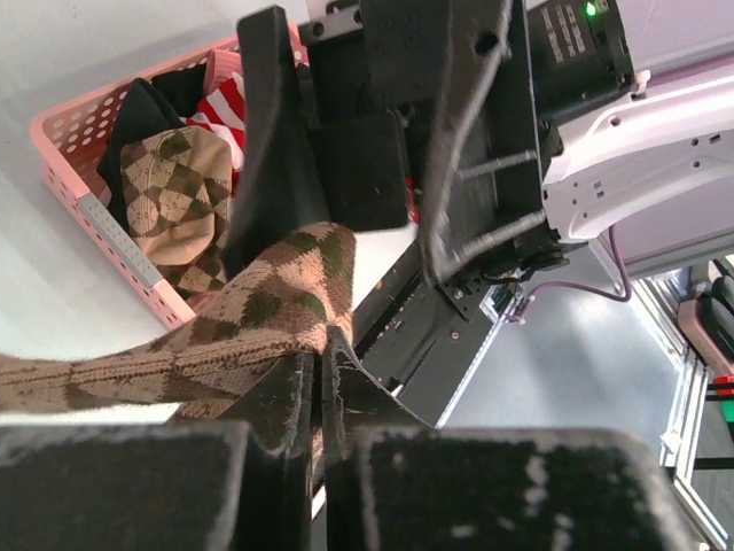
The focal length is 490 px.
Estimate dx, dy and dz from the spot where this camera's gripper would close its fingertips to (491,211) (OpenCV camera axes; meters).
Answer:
(0.058, -0.041, 0.031)

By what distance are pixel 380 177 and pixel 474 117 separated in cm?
6.0

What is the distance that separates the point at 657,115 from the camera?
323 millimetres

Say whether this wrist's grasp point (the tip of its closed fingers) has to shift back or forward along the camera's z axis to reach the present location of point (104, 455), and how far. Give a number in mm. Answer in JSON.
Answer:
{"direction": "back", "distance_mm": 117}

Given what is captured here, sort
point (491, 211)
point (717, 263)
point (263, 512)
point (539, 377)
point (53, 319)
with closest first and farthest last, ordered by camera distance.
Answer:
1. point (263, 512)
2. point (491, 211)
3. point (53, 319)
4. point (539, 377)
5. point (717, 263)

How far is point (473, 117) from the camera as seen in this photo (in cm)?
15.8

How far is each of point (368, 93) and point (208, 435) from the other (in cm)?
20.2

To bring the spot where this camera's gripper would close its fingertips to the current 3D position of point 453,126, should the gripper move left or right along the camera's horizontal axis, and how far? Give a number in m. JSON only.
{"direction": "right", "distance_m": 0.040}

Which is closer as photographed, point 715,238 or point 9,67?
point 9,67

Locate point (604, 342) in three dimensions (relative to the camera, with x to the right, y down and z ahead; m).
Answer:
(0.384, 0.109, 0.832)

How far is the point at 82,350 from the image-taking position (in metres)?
0.374

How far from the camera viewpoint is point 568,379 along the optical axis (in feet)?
2.439

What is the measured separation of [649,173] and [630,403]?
493 mm

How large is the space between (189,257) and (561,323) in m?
0.599

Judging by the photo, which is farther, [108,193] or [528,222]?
[108,193]

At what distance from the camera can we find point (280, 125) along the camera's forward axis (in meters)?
0.187

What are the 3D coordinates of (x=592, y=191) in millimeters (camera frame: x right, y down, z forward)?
(223, -84, 510)

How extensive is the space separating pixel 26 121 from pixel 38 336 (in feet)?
0.617

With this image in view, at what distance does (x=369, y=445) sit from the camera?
0.116ft

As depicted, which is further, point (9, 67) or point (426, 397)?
point (426, 397)

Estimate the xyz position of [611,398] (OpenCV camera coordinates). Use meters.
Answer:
(0.378, 0.192, 0.796)

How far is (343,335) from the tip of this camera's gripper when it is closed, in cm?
1.8

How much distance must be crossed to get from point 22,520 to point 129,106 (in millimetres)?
400

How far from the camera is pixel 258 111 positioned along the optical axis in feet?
0.623

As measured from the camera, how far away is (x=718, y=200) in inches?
31.29

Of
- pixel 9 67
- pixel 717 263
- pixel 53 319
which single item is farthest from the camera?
pixel 717 263

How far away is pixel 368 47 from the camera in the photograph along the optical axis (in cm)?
20.0
